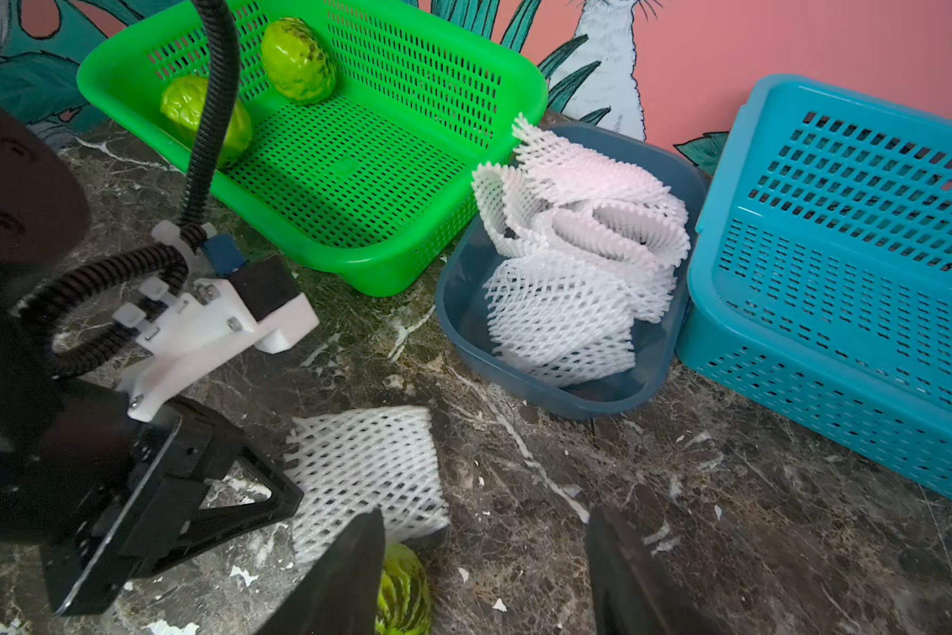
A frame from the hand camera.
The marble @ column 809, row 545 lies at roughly 24.5 cm from the camera.
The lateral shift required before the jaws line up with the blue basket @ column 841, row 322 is 32.0 cm right.
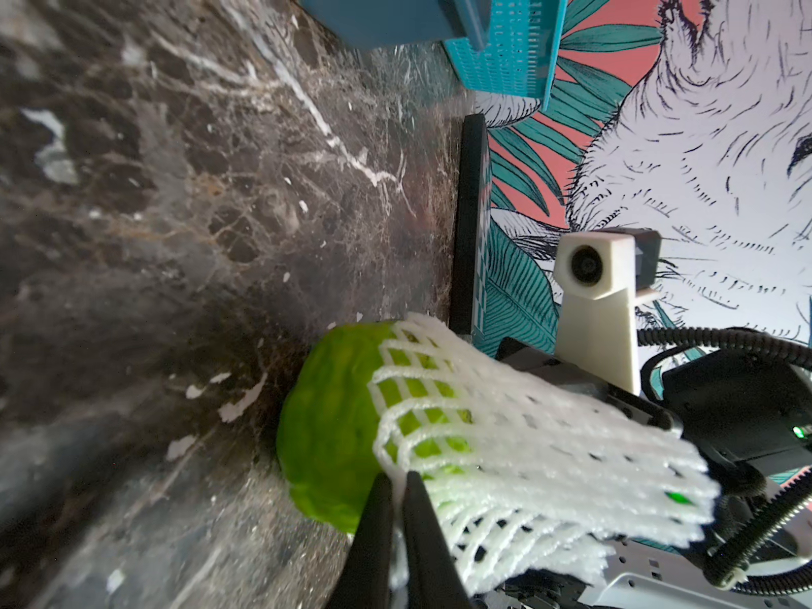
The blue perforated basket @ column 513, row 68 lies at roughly 35.3 cm from the camera.
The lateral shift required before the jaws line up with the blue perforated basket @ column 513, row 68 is 12.3 cm right.
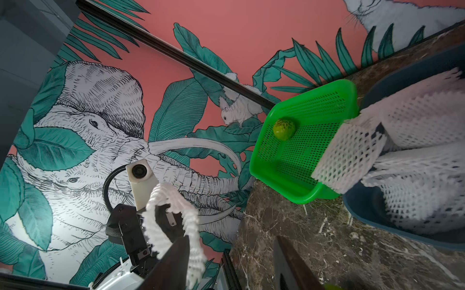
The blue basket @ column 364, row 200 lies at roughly 28.3 cm from the camera.
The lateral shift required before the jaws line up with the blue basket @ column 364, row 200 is 23.1 cm right.
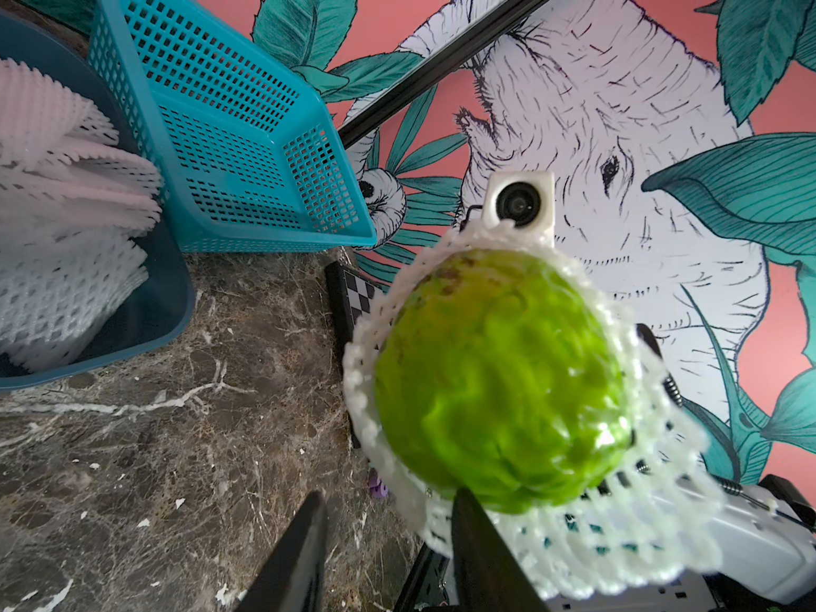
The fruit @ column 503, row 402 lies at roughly 8.0 cm from the camera.
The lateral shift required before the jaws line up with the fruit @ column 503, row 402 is 2.6 cm right.
